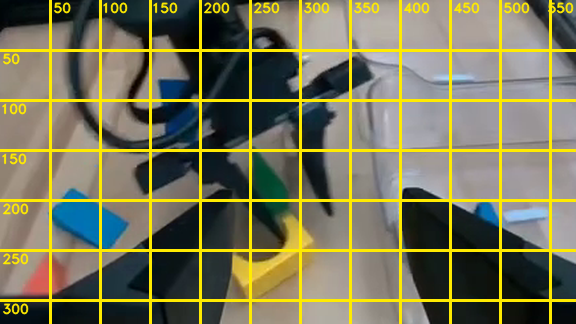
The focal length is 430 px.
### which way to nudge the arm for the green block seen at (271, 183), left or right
left

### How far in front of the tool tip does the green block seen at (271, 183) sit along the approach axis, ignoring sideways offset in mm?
217mm

